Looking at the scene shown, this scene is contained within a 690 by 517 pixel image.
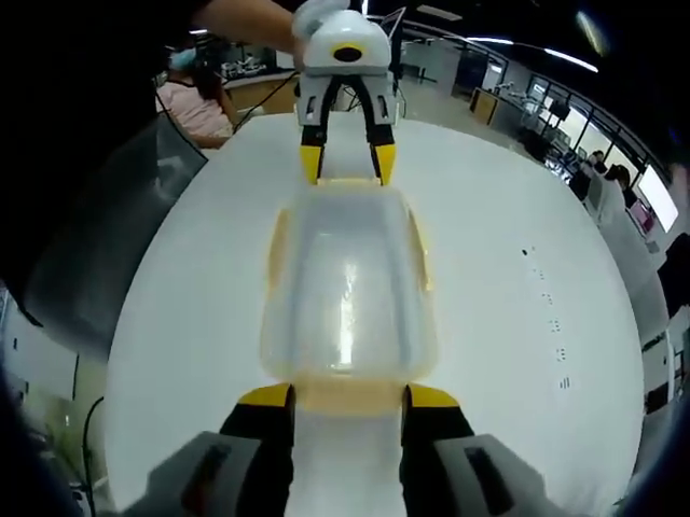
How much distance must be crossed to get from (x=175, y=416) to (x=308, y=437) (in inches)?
5.40

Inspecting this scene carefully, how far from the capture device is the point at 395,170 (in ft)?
1.162

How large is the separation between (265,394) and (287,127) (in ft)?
1.840

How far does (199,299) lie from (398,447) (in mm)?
246

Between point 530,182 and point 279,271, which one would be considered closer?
point 279,271

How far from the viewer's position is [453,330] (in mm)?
211

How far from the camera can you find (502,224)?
31.0cm

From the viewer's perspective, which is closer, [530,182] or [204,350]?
[204,350]

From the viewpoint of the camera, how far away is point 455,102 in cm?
386.1

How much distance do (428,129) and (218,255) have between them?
23.70 inches

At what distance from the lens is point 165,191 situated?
0.283 metres

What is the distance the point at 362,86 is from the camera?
0.541ft

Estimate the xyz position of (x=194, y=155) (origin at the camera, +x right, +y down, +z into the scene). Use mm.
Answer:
(-312, -251, 339)

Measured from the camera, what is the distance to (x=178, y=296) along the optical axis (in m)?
0.211

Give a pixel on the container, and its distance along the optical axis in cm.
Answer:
[347, 291], 21.5 cm

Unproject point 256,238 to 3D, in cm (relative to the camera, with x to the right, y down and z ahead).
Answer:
(-11.0, -4.8, 25.9)

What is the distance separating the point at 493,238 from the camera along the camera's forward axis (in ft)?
0.944

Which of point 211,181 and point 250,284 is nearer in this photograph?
point 250,284
